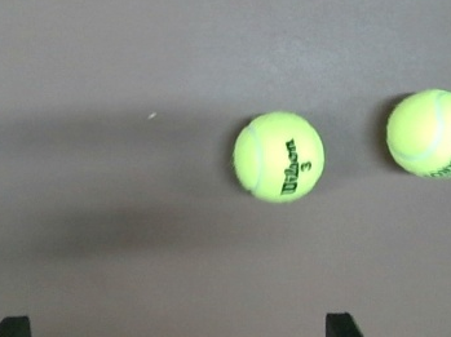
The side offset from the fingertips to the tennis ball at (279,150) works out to 60 mm right.
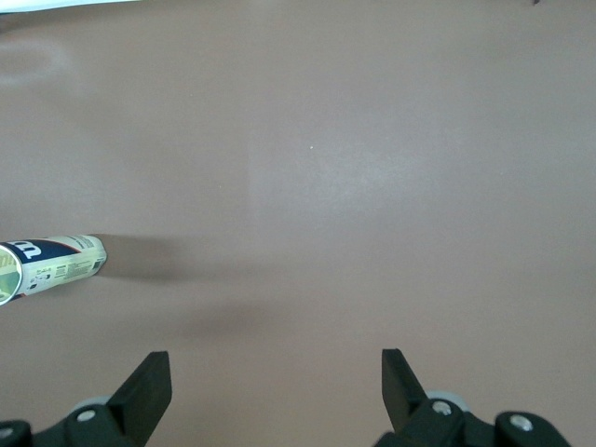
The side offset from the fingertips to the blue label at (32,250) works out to 329 mm left.
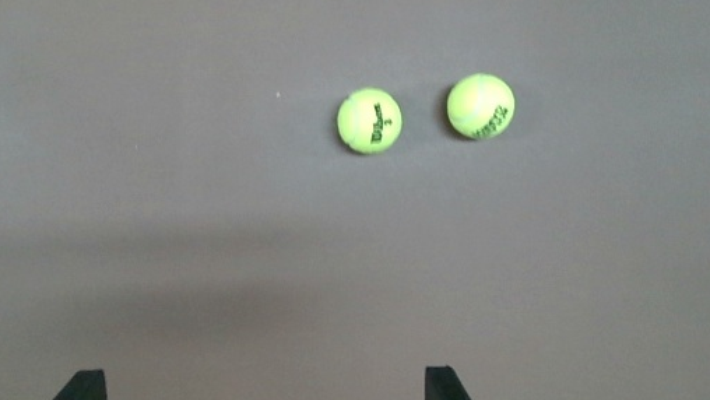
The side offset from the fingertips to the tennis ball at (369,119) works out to 84 mm right.
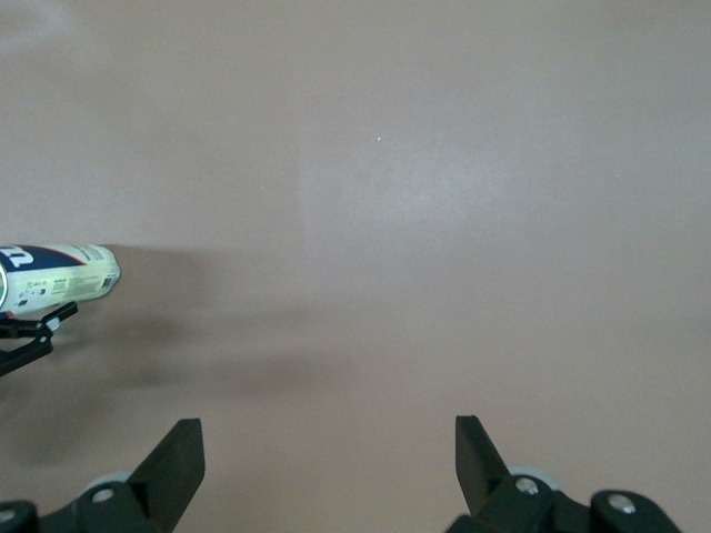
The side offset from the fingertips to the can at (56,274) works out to 318 mm left.
